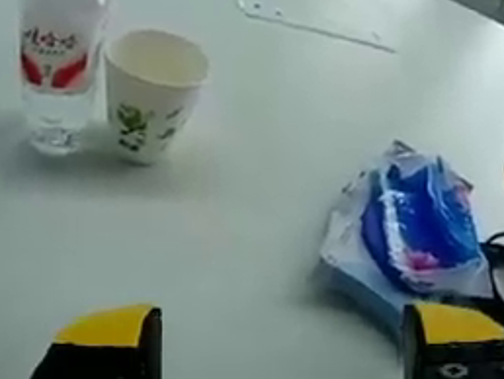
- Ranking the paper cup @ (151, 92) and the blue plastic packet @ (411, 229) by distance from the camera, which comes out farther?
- The blue plastic packet.
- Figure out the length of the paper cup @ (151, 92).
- 3.6 in.
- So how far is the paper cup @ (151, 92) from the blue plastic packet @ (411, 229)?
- 9.0 in.
